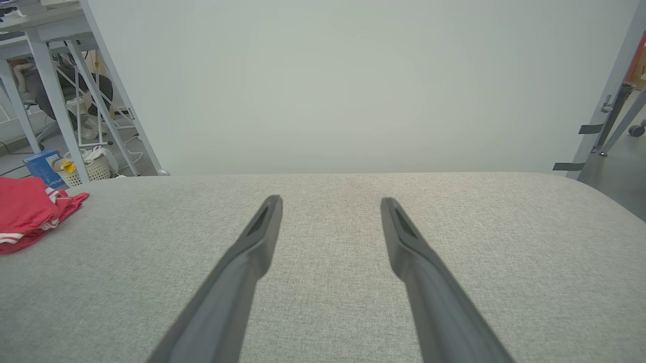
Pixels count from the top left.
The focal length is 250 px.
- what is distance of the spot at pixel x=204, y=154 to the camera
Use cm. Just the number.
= 72.2
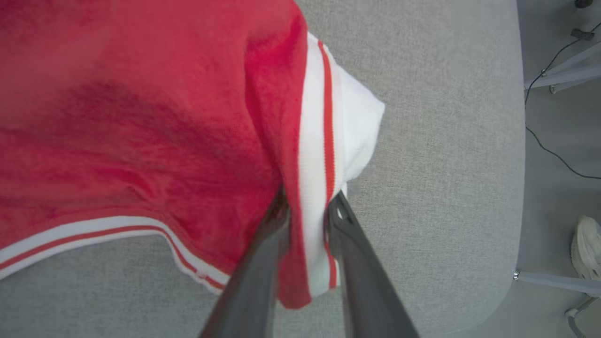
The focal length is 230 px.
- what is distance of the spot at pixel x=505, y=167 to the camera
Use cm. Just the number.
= 21.6
